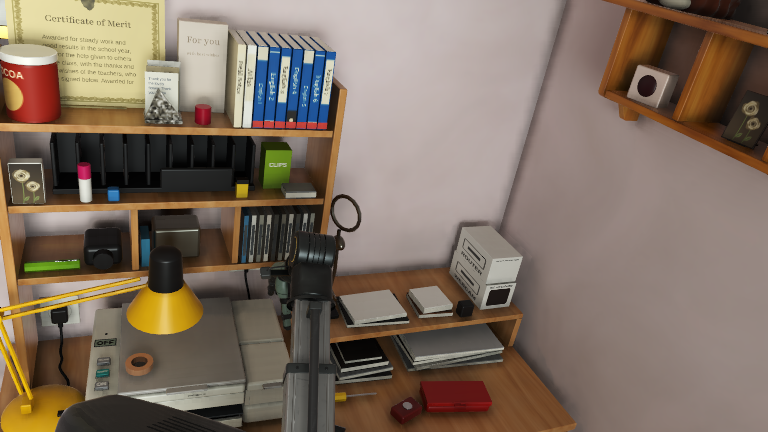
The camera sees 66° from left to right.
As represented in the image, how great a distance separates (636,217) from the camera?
1.38 m

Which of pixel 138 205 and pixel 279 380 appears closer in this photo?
pixel 138 205

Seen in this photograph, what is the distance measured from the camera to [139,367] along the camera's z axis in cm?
122.3

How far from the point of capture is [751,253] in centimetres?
113.5

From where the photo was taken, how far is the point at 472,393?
4.914ft

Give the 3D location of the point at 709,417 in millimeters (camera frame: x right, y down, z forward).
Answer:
(672, 416, 1229)

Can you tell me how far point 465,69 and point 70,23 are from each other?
91.2cm

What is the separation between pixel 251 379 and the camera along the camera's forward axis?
128.2cm

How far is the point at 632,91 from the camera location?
1236mm

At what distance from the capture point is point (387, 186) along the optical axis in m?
1.64

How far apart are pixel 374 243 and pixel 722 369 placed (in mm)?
909

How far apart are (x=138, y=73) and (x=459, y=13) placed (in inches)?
30.06

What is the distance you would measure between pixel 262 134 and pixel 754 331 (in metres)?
1.04

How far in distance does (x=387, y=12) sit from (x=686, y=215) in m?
0.80

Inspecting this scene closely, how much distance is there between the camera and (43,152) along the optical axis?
49.66 inches

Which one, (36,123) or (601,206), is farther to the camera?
(601,206)

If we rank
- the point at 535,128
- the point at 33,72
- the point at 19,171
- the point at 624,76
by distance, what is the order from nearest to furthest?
1. the point at 33,72
2. the point at 19,171
3. the point at 624,76
4. the point at 535,128

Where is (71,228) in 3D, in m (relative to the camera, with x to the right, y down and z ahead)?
(-0.716, 0.029, 1.363)

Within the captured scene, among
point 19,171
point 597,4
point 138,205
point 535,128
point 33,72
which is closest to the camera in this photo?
point 33,72

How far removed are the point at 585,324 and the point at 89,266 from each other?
47.13 inches

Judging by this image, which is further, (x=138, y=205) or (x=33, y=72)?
(x=138, y=205)

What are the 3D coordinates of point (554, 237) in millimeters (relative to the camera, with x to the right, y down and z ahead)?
(471, 59, 1645)

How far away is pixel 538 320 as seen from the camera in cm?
172.1
